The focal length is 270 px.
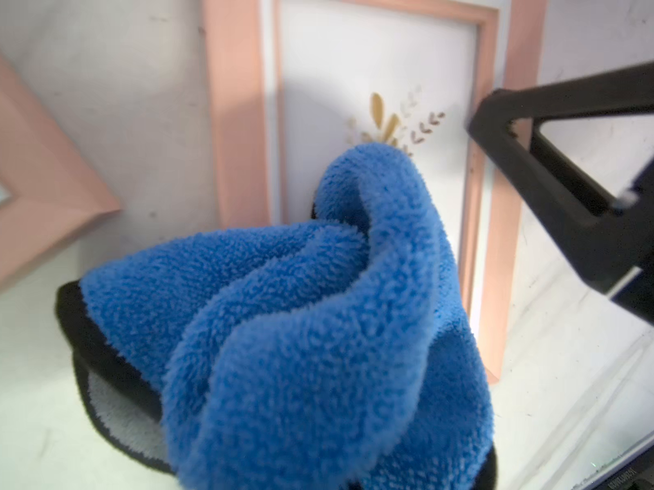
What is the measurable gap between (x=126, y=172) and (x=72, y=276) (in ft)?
0.137

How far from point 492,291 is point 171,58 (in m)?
0.196

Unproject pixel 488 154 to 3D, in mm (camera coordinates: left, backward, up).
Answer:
(-74, -135, 39)

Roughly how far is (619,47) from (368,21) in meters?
0.164

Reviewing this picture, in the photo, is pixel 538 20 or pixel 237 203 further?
pixel 538 20

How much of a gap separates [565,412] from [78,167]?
33.6cm

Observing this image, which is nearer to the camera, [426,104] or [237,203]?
[237,203]

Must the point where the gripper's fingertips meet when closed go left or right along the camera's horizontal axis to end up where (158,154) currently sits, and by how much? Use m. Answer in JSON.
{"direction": "left", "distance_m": 0.053}

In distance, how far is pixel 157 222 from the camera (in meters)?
0.101

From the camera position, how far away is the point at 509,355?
7.66 inches

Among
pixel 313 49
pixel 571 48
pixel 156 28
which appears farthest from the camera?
pixel 571 48

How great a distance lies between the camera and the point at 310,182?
0.120 m

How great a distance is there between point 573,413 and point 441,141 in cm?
23.9

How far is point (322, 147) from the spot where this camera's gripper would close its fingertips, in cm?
9.2

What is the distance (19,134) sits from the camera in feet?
0.222

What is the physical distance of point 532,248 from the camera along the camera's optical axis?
0.601 feet

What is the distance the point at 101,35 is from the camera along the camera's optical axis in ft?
0.274

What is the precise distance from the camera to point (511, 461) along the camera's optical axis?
0.722ft

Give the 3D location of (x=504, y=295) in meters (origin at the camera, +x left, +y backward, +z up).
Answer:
(-0.107, -0.180, -0.028)

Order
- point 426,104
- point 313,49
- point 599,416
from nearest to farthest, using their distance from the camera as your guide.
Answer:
point 313,49 < point 426,104 < point 599,416

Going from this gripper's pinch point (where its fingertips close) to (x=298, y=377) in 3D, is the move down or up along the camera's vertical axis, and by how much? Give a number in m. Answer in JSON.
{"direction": "up", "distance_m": 0.024}

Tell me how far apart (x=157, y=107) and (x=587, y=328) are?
0.299 metres

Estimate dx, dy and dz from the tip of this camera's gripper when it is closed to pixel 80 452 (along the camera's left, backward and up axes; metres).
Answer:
(0.093, -0.010, -0.032)

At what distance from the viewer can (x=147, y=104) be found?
0.302 feet

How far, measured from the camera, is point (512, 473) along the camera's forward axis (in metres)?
0.224

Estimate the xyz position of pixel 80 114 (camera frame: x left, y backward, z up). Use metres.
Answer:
(0.085, -0.085, 0.042)
